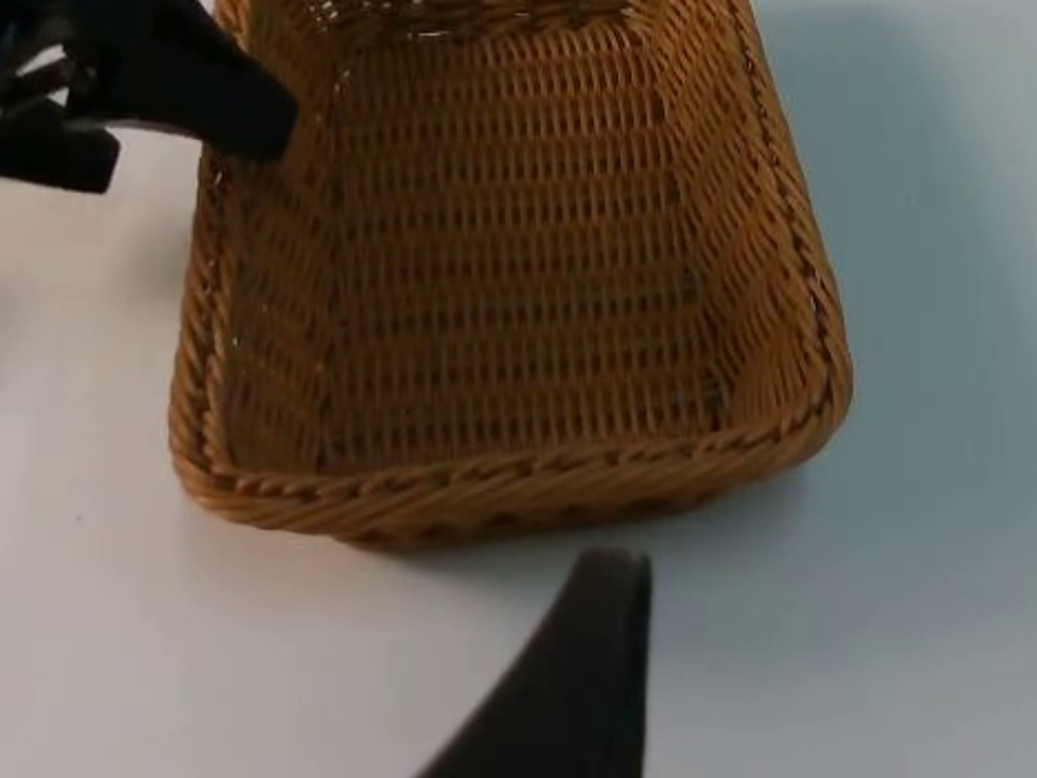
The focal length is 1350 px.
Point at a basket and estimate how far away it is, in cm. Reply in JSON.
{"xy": [521, 289], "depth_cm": 49.6}
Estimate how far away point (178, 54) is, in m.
0.392
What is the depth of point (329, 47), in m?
0.569
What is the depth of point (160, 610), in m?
0.415
